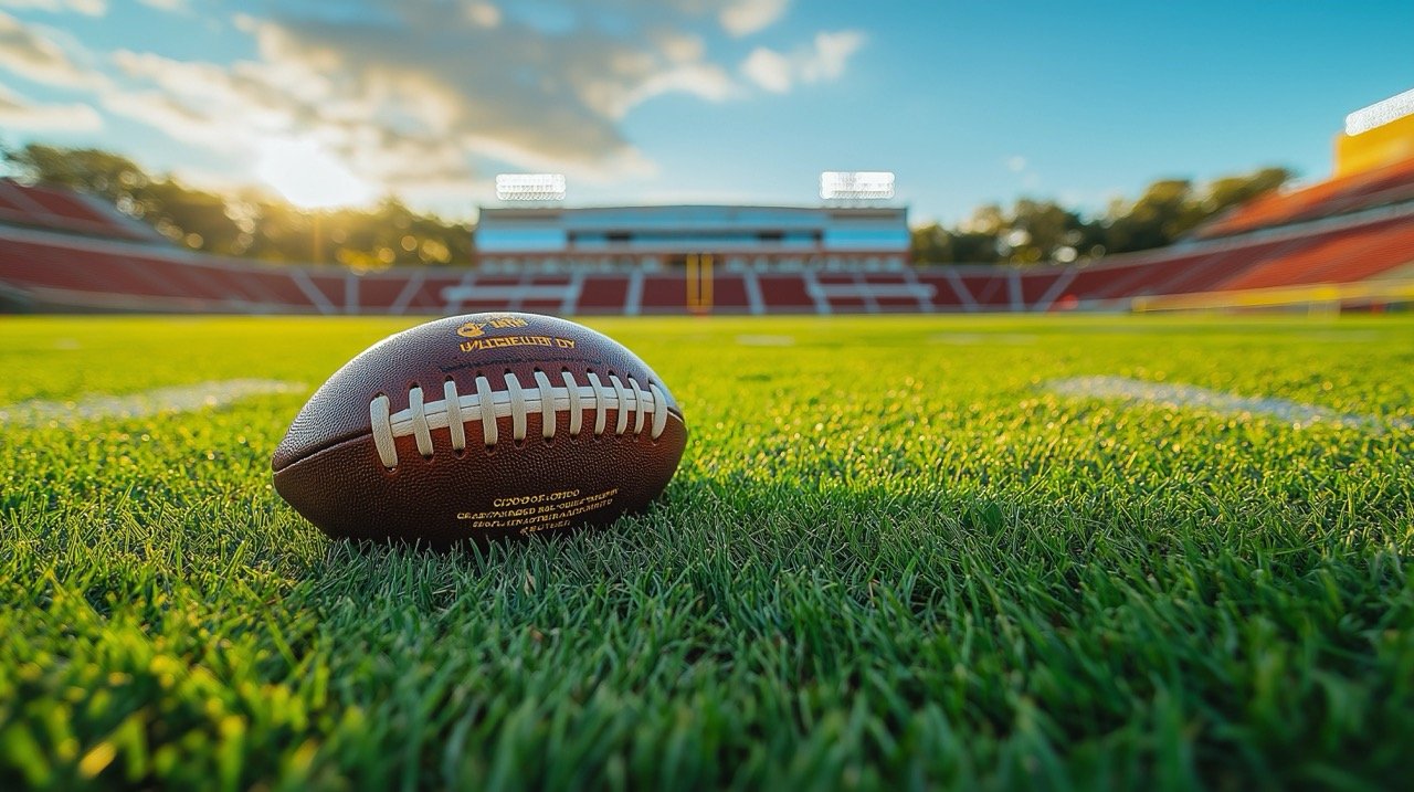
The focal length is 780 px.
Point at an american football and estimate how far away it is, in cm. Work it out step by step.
Location: (481, 434)
Edge pixels: (272, 460), (679, 412)
Size in the image = √((679 - 272)² + (460 - 412)²) = 410 px
Real size ≈ 25.3 cm
Distance = focal length · real size / size in the image = 780 · 25.3 / 410 = 48.1 cm
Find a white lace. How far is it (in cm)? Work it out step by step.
Location: (518, 410)
Edge pixels: (373, 422), (665, 399)
Size in the image = √((665 - 373)² + (422 - 399)²) = 293 px
Real size ≈ 17.5 cm
Distance = focal length · real size / size in the image = 780 · 17.5 / 293 = 46.6 cm
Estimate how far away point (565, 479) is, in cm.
48.9
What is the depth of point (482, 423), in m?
0.466
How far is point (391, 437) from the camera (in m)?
0.462
